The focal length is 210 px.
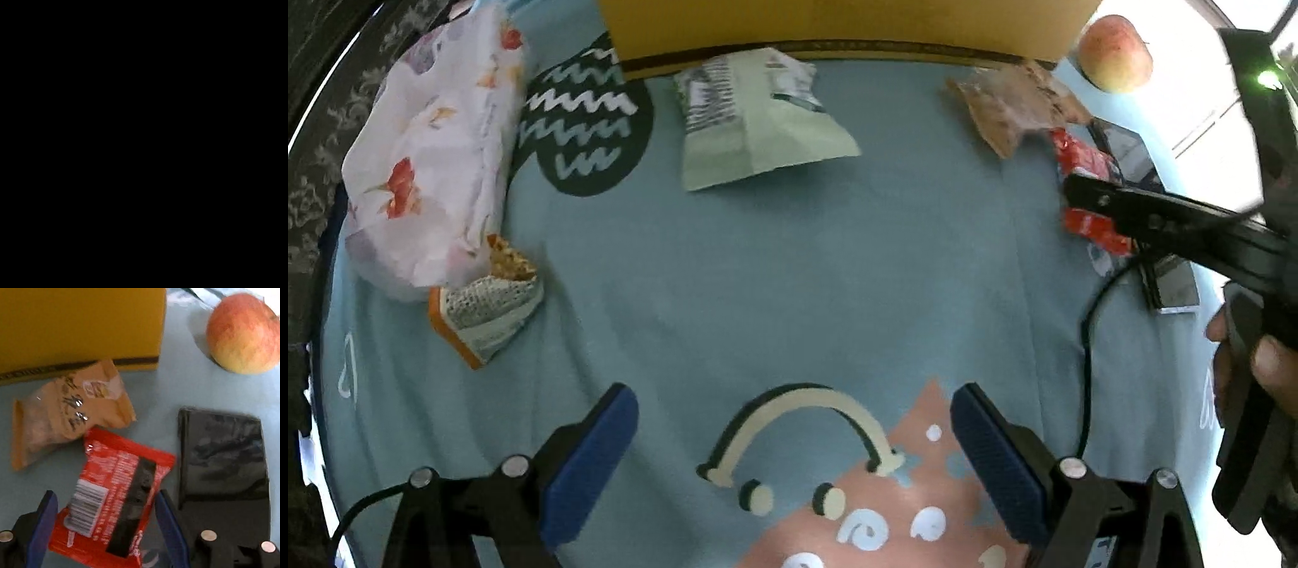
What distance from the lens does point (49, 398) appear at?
0.138 metres

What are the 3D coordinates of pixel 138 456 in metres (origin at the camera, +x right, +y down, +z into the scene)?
(-0.001, 0.017, 0.129)

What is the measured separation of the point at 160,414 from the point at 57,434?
81 millimetres

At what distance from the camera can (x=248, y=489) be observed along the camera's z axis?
0.443 feet

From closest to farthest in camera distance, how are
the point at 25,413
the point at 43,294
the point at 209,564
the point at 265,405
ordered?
1. the point at 209,564
2. the point at 43,294
3. the point at 25,413
4. the point at 265,405

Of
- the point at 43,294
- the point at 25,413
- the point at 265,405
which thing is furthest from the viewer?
the point at 265,405

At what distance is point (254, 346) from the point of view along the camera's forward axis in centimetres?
14.9

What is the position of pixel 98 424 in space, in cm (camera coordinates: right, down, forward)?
(-2.6, -0.3, 13.3)

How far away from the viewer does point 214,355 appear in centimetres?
18.9

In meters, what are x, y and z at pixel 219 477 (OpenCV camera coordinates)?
(0.056, 0.033, 0.139)

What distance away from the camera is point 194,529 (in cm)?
8.1

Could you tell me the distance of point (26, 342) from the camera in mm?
141

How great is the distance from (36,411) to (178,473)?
10.8cm

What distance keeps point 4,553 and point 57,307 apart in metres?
0.143

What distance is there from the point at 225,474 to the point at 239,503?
0.023m

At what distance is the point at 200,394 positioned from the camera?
181 mm

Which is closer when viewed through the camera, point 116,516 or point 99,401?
point 116,516

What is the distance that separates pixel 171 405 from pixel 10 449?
0.452ft

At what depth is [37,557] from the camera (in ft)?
0.220

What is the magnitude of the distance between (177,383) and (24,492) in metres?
0.155

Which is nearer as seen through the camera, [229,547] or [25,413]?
[229,547]

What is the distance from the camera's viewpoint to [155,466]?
128 mm

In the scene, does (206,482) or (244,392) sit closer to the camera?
(206,482)
